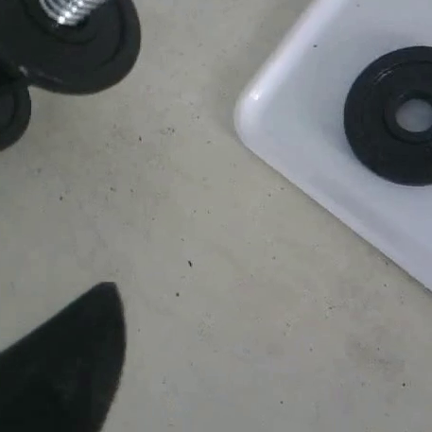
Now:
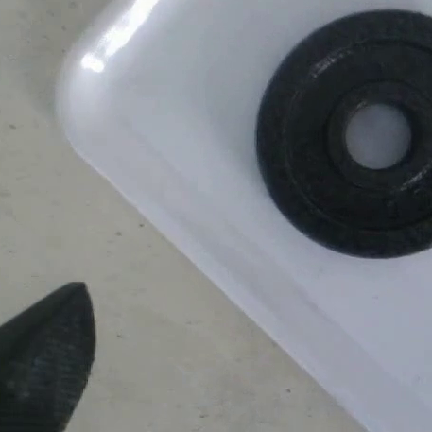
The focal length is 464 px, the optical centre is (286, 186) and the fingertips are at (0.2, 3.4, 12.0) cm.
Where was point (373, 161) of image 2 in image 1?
[414, 128]
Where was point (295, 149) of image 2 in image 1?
[366, 126]
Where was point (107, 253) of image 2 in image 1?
[263, 207]
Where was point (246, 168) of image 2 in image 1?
[338, 140]
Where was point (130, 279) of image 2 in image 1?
[278, 221]
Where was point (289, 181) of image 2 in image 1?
[364, 143]
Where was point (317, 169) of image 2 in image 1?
[380, 135]
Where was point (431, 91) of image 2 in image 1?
out of view
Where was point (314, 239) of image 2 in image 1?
[382, 175]
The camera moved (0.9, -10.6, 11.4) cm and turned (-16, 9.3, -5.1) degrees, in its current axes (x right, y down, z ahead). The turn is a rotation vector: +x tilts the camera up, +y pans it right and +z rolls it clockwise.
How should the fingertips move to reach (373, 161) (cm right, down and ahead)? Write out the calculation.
In image 1: (414, 128)
Lens distortion: small
Without the rotation = (414, 128) rotated by (16, -9.3, 5.1) degrees = (353, 1)
Shift in y = 1 − 161 = -160 px
Pixels from centre = 1 − 186 = -185 px
Depth = (focal length × move down − pixels from centre × move ahead) ÷ shift = (464 × (-10.6) − (-185) × 11.4) ÷ (-160) = (-4918.4 − (-2109)) ÷ (-160) = -2809.4 ÷ (-160) = 17.6 cm
Right of the camera = (x − centre x) × depth ÷ focal length = (373 − 286) × 17.6 ÷ 464 = 3.3 cm
Down from the camera = (y − centre y) × depth ÷ focal length = (161 − 186) × 17.6 ÷ 464 = -0.9 cm
Offset = (right, down, depth) − fingertips = (3.3, -0.9, 17.6) − (0.2, 3.4, 12.0) = (3.1, -4.3, 5.6) cm
Is that point where the fingertips would close? no
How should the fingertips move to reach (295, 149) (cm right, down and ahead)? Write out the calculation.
In image 1: (366, 126)
Lens distortion: small
Without the rotation = (366, 126) rotated by (16, -9.3, 5.1) degrees = (304, -8)
Shift in y = -8 − 149 = -157 px
Pixels from centre = -8 − 186 = -194 px
Depth = (focal length × move down − pixels from centre × move ahead) ÷ shift = (464 × (-10.6) − (-194) × 11.4) ÷ (-157) = (-4918.4 − (-2211.6)) ÷ (-157) = -2706.8 ÷ (-157) = 17.2 cm
Right of the camera = (x − centre x) × depth ÷ focal length = (295 − 286) × 17.2 ÷ 464 = 0.3 cm
Down from the camera = (y − centre y) × depth ÷ focal length = (149 − 186) × 17.2 ÷ 464 = -1.4 cm
Offset = (right, down, depth) − fingertips = (0.3, -1.4, 17.2) − (0.2, 3.4, 12.0) = (0.1, -4.8, 5.2) cm
Is that point where the fingertips would close? no
